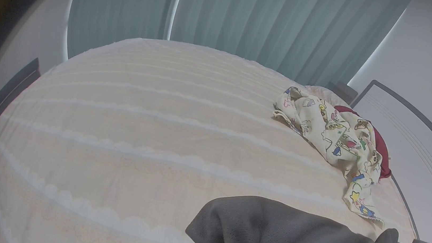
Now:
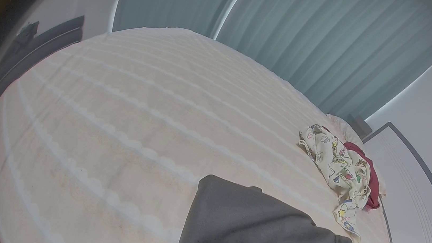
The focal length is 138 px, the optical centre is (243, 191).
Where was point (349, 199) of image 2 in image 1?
[360, 174]
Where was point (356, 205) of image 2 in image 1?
[370, 180]
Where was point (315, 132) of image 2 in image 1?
[293, 98]
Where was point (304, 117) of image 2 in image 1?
[278, 89]
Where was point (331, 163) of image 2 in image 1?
[324, 132]
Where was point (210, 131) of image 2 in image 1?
[129, 130]
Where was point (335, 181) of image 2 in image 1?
[335, 154]
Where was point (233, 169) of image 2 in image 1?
[157, 177]
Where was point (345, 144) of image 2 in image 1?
[335, 107]
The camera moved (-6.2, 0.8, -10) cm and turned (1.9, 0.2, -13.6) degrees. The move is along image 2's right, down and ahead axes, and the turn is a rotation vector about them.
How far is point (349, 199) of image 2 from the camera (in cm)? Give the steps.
In image 1: (360, 174)
Lens distortion: too large to triangulate
Depth by eye ~ 32.4 cm
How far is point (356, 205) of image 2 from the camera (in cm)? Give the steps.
In image 1: (370, 180)
Lens distortion: too large to triangulate
Depth by eye ~ 31.3 cm
